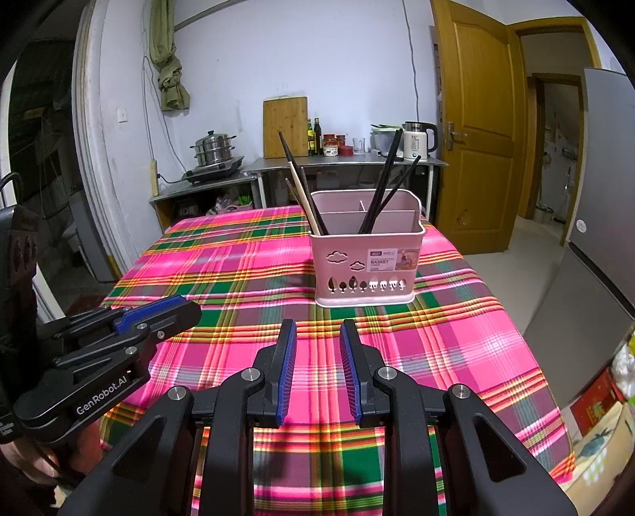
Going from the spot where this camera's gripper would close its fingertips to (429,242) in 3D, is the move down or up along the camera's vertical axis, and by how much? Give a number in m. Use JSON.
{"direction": "up", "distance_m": 0.087}

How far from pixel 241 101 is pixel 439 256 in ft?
5.558

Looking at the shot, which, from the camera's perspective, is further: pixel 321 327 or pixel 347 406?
pixel 321 327

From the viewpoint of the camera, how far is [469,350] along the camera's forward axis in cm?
25.0

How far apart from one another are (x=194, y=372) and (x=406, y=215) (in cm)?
34.8

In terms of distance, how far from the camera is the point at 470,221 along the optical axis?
4.968 ft

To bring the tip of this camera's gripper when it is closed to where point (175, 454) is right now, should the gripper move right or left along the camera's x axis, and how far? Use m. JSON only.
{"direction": "left", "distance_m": 0.038}

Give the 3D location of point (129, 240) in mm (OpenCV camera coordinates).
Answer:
(-1108, -157, 1132)

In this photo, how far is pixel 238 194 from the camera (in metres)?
1.363

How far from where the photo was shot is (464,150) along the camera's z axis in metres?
1.232

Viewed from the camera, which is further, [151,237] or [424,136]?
[151,237]

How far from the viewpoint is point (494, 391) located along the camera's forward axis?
0.194m

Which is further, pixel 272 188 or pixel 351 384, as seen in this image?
pixel 272 188

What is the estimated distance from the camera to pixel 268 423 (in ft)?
0.207

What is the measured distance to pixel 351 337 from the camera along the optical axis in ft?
0.348

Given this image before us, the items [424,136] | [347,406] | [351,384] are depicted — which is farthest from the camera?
[424,136]

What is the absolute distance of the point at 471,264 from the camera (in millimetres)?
1578

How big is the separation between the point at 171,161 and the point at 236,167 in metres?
0.548

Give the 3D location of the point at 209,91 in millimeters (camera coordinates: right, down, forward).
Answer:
(-782, -1285, 1314)

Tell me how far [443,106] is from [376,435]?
164.1 cm

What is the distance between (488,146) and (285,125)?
4.629ft

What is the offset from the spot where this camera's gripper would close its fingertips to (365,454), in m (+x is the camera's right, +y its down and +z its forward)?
(0.043, 0.135, 0.042)

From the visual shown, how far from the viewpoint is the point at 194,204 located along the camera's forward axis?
146.1 cm

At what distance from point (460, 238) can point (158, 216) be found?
2134 mm

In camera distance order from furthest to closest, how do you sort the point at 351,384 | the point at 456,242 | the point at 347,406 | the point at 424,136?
the point at 456,242 > the point at 424,136 > the point at 347,406 > the point at 351,384

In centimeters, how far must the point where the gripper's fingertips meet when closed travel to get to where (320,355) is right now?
16.1

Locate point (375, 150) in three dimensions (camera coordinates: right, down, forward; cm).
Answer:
(40.5, -79.4, 150.3)
